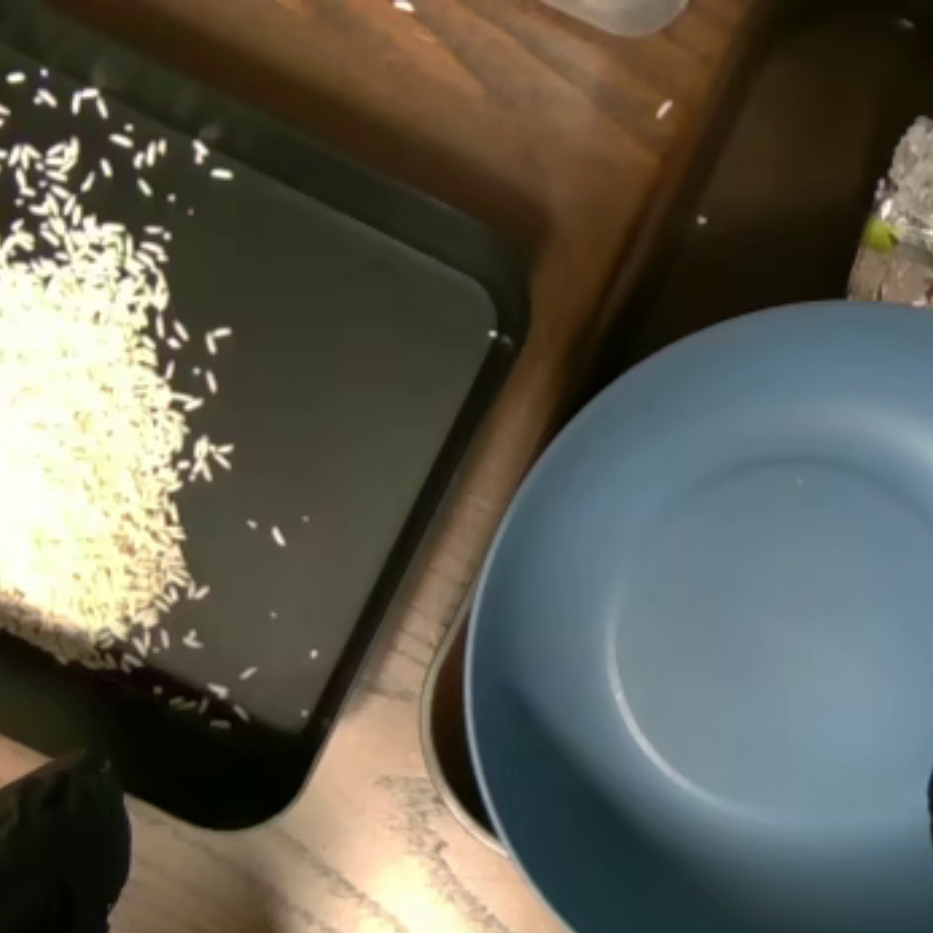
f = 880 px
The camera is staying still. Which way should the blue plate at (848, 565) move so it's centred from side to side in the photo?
Left
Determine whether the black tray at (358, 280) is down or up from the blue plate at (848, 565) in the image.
Up
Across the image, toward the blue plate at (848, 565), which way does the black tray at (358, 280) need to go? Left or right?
Right
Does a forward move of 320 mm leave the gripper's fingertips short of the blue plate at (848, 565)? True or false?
False
